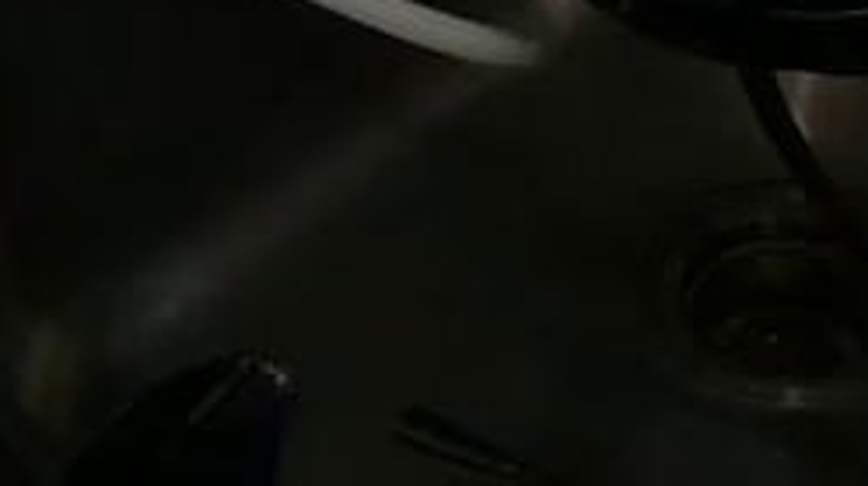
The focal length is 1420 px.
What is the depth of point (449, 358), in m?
0.467
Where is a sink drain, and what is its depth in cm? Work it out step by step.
Position in the image: (771, 312)
Endpoints: (673, 325), (860, 279)
Size in the image = √((860 - 673)² + (325 - 279)²) = 193 px
Real size ≈ 7.0 cm
Distance = focal length × real size / size in the image = 1420 × 7.0 / 193 = 51.5 cm
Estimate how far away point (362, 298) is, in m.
0.474
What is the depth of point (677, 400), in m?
0.465
